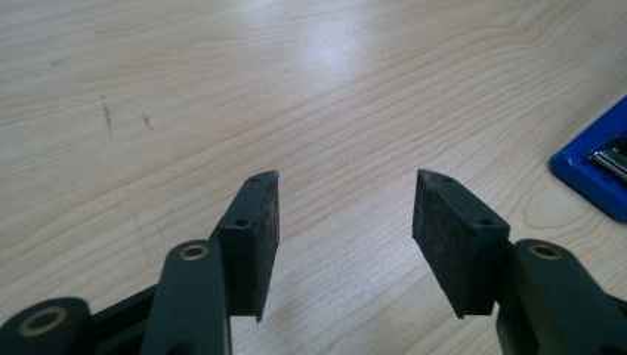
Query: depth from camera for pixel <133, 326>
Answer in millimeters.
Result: 65mm
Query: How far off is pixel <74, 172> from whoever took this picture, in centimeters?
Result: 17.5cm
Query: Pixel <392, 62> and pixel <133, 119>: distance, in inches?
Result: 7.0in
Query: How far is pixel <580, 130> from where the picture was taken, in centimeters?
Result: 19.5cm
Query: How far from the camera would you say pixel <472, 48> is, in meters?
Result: 0.244m
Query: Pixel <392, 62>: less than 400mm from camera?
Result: Yes
